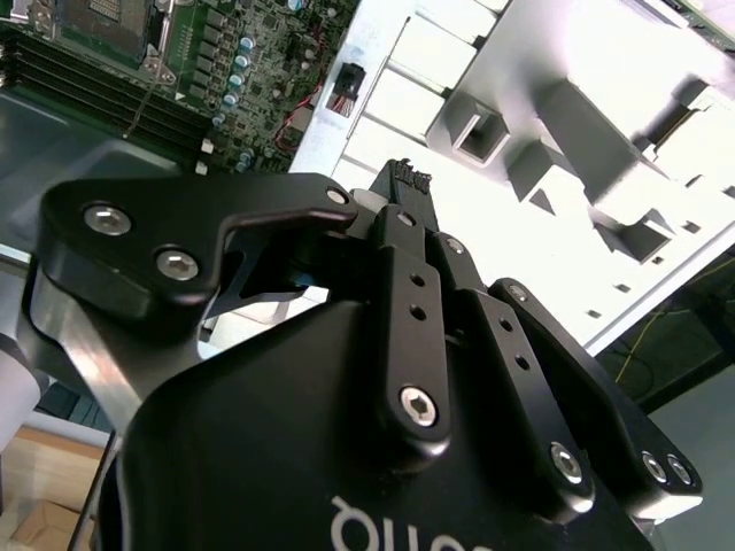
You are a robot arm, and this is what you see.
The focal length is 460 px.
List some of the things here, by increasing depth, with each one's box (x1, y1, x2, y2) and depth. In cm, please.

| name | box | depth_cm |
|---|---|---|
| green motherboard | [0, 0, 358, 172] | 32.2 |
| cardboard box | [11, 500, 94, 551] | 106.2 |

